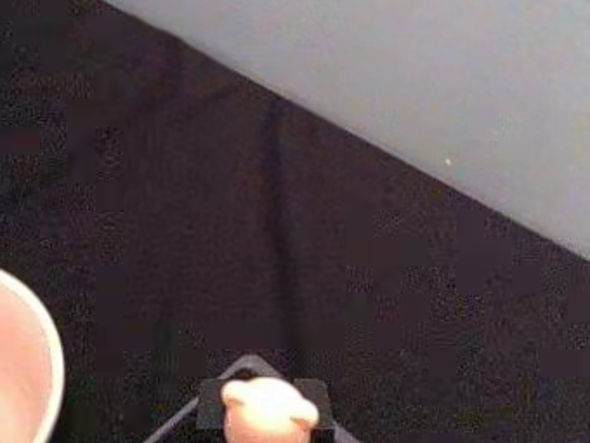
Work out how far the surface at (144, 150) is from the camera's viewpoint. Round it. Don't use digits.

Forty-six centimetres.

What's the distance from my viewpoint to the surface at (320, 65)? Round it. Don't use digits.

Fifty centimetres.

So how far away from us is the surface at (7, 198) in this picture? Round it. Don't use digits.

Forty-one centimetres.

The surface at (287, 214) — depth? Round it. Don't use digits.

Forty-four centimetres.

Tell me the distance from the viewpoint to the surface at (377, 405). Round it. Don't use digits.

Thirty-six centimetres.

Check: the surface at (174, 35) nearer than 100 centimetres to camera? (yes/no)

Yes.

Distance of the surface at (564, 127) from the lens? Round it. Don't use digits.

Forty-two centimetres.

